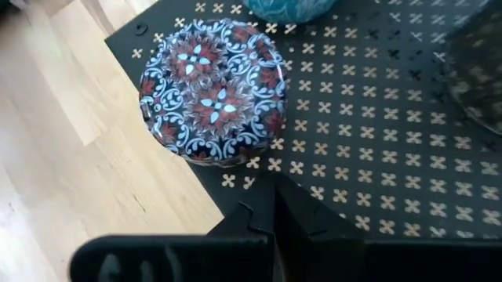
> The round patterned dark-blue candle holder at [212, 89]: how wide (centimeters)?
I'd put it at 6.0 cm.
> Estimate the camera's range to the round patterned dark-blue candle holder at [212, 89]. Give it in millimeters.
Somewhere near 98 mm.
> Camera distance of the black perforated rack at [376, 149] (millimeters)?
Depth: 128 mm.
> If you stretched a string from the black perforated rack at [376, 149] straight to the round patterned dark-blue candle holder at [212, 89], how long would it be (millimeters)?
Close to 87 mm.
